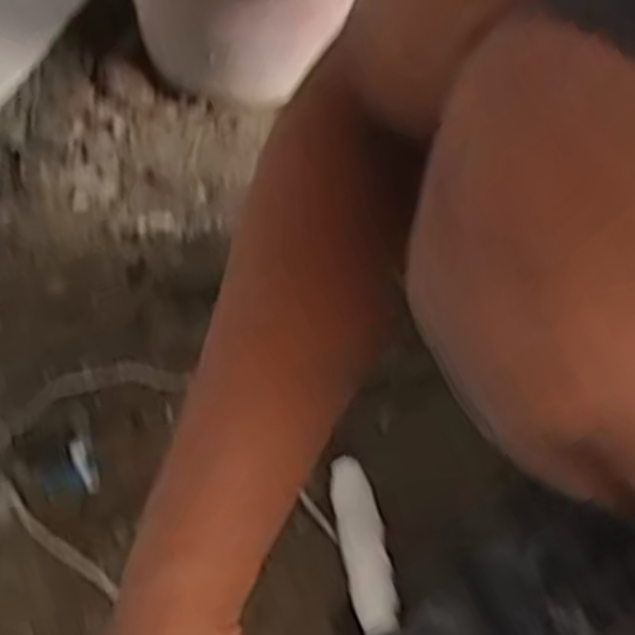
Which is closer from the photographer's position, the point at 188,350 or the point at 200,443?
the point at 200,443

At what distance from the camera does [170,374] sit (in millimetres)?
583

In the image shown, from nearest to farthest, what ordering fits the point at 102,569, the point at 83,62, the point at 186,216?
the point at 102,569
the point at 186,216
the point at 83,62

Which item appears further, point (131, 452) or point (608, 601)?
point (131, 452)

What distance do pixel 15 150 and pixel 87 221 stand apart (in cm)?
8.6

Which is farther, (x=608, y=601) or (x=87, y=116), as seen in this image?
(x=87, y=116)

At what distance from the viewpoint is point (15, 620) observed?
0.48 meters

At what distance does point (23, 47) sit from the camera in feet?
3.92

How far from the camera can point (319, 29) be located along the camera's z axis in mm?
768

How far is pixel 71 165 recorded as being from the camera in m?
0.72

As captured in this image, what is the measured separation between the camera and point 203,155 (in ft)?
2.44

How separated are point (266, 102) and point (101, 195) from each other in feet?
0.57

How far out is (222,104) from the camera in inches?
30.66

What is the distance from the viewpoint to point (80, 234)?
2.212 ft

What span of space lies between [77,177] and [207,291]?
0.476 ft

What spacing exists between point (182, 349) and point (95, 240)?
123mm

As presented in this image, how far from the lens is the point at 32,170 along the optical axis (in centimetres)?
70.4

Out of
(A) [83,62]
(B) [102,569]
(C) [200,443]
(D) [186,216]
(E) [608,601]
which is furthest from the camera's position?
(A) [83,62]

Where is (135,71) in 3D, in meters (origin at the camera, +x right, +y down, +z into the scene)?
(-0.155, -0.210, 0.802)

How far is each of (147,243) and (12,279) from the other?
0.313ft

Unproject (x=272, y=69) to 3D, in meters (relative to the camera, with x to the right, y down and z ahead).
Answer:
(-0.037, -0.203, 0.772)

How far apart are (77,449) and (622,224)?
425 millimetres

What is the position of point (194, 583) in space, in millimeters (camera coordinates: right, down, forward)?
(-45, 97, 356)
